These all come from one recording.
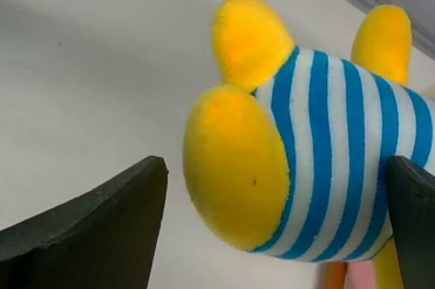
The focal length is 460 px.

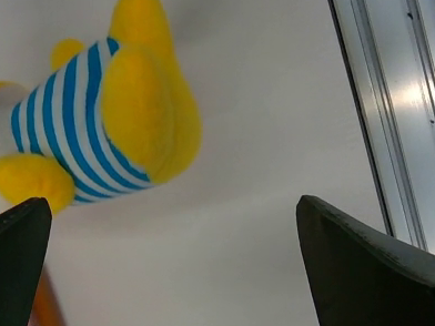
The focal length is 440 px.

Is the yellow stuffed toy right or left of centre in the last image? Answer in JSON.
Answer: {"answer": "left"}
